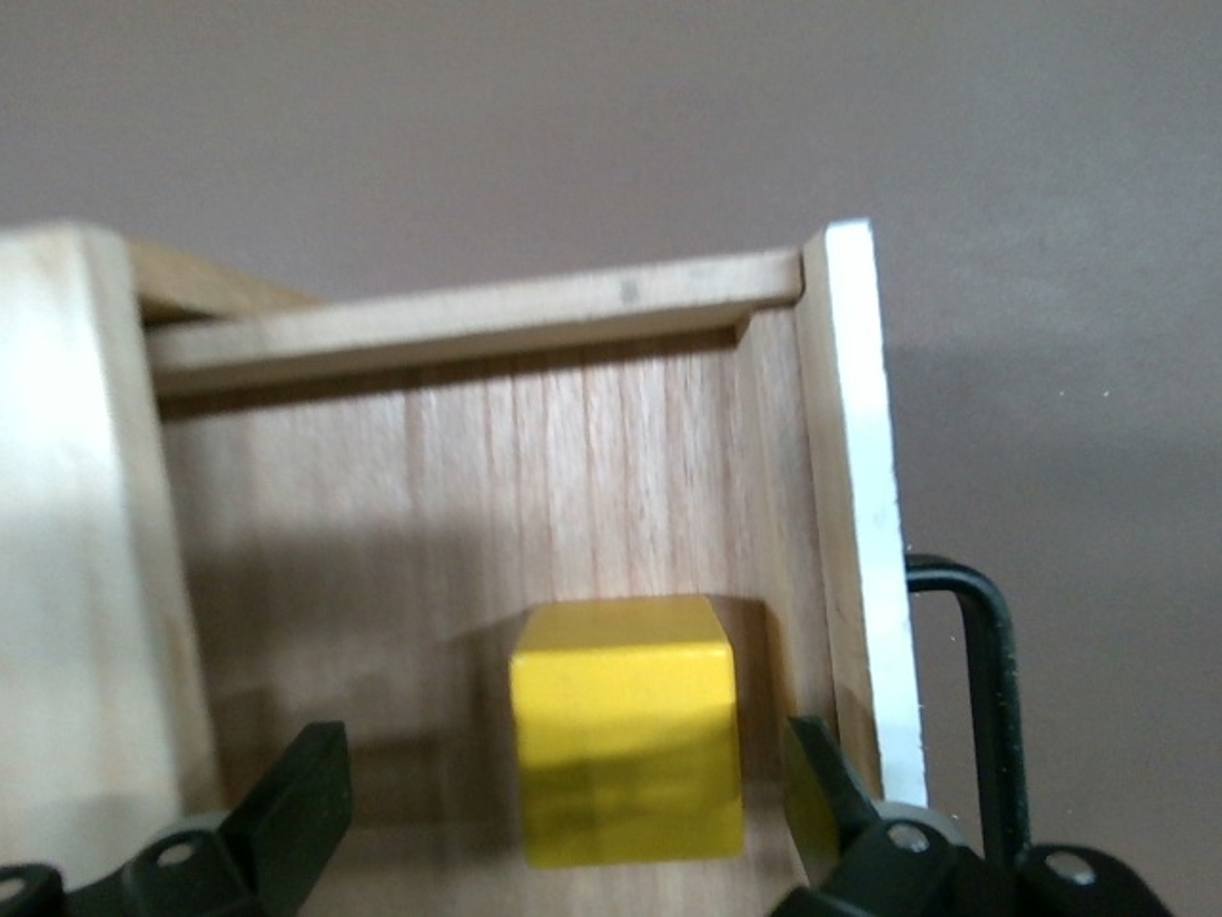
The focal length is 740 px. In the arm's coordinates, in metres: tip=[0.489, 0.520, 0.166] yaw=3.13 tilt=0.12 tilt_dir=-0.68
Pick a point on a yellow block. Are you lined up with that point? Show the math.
Yellow block: at (627, 751)
Going straight down, the gripper lands at: (566, 730)
Error right in the image: about 0.014 m
Error up in the image: about -0.001 m
Image right, in the arm's axes = (cos(yaw), sin(yaw)) = (cos(3.13), sin(3.13)) = (-1.000, 0.012)
Image up, in the arm's axes = (-sin(yaw), cos(yaw)) = (-0.012, -1.000)
Move = error right * image right + error up * image up = 0.014 * (-1.000, 0.012) + (-0.001) * (-0.012, -1.000) = (-0.014, 0.001) m
Goal = tip + move = (0.489, 0.520) + (-0.014, 0.001) = (0.475, 0.521) m
Length of the move = sqrt((-0.014)^2 + 0.001^2) = 0.014 m
Lined up (within 0.02 m)? 0.014 < 0.02, so yes
